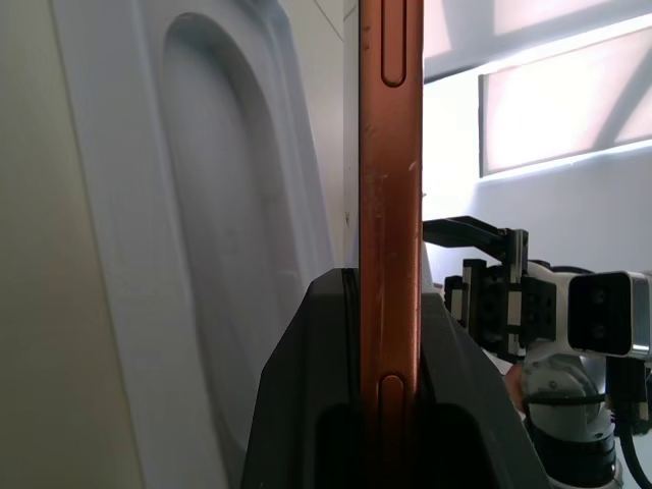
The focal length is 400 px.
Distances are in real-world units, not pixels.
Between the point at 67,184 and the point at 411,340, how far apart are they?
0.09m

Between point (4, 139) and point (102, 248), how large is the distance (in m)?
0.03

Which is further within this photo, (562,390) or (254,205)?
(562,390)

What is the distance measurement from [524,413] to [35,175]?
1.114 feet

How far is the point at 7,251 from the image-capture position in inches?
3.17

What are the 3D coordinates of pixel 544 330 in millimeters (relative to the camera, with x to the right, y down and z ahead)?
(122, 47, 223)

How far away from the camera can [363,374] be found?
6.0 centimetres

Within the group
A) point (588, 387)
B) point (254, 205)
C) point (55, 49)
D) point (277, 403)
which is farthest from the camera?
point (588, 387)

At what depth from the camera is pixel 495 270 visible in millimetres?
238

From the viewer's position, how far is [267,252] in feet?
0.61

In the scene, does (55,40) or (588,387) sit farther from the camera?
(588,387)

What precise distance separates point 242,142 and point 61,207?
102 millimetres

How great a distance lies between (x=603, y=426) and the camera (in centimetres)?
28.1

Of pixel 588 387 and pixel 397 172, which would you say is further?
pixel 588 387

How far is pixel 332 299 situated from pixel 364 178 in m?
0.03

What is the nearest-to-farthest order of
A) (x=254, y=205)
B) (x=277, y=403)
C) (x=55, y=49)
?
(x=277, y=403)
(x=55, y=49)
(x=254, y=205)

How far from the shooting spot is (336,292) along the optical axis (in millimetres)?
78

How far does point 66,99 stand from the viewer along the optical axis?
0.316 feet

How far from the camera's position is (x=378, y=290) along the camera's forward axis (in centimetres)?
6.0

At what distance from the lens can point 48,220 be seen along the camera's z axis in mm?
89

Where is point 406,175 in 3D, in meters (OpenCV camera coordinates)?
(0.012, -0.011, 0.060)

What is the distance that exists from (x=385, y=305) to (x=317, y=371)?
15 millimetres

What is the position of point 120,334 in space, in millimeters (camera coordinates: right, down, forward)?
(-49, 21, 95)
